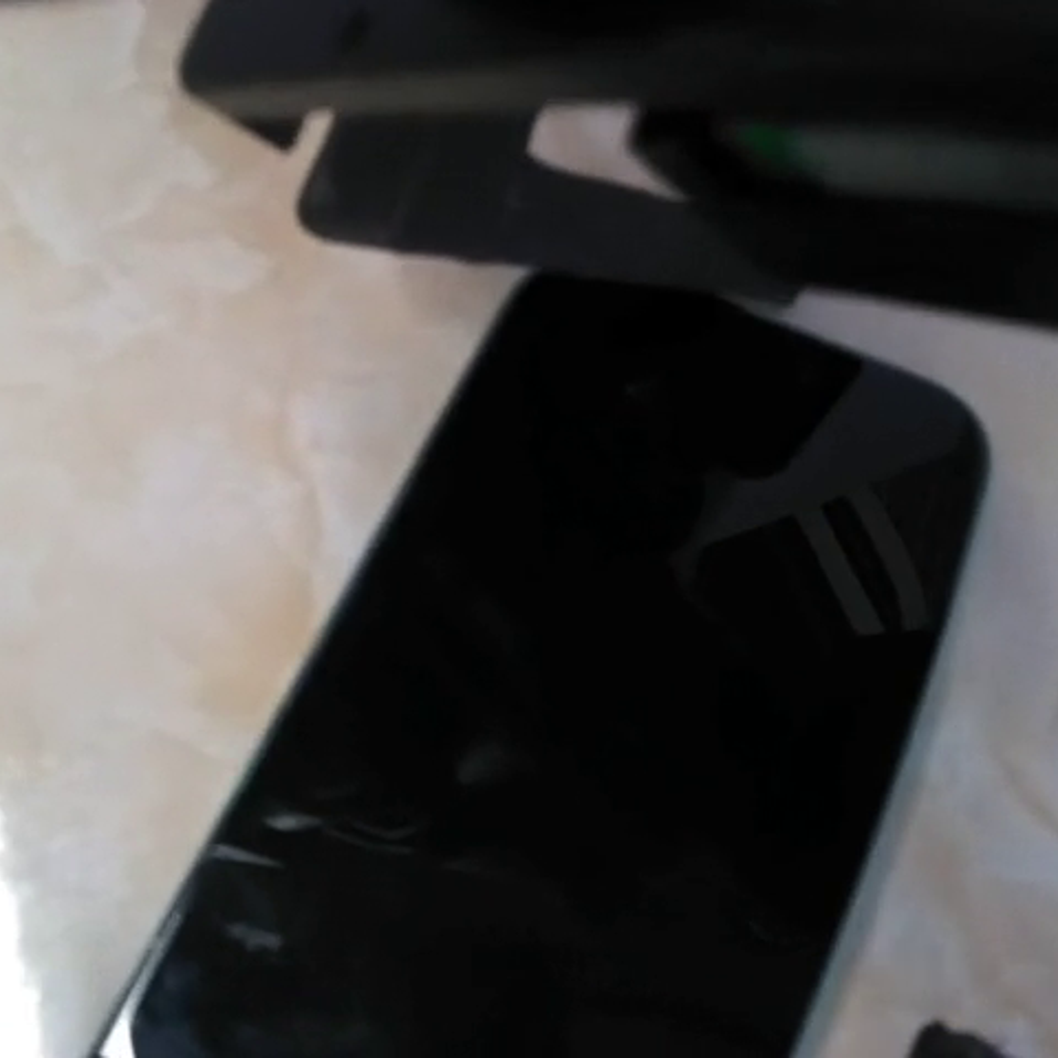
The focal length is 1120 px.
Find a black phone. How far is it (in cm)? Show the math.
Position in the image: (622, 730)
Edge pixels: (331, 622), (871, 884)
Size in pixels = √((871 − 331)² + (884 − 622)²) = 600 px
Physical size ≈ 7.4 cm
Depth = focal length × physical size / size in pixels = 1120 × 7.4 / 600 = 13.8 cm
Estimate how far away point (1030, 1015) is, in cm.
12.0
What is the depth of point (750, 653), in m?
0.135
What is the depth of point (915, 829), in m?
0.130
